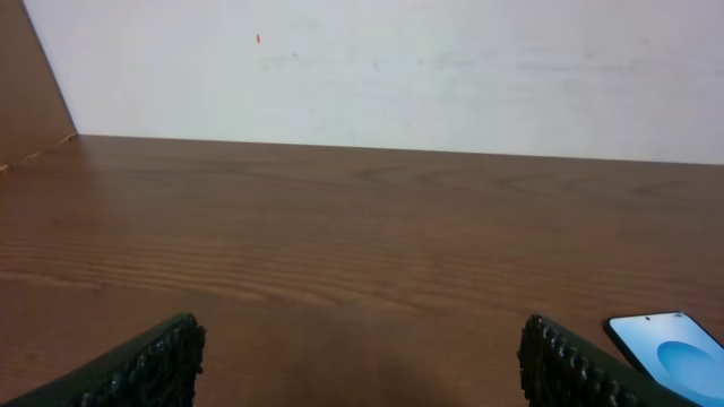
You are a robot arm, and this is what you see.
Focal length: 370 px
The lateral offset of the phone from the gripper fingertips is 23.5 centimeters right.
Depth-wise, along the approach, the phone lies in front of the fingers by 13.1 centimeters.
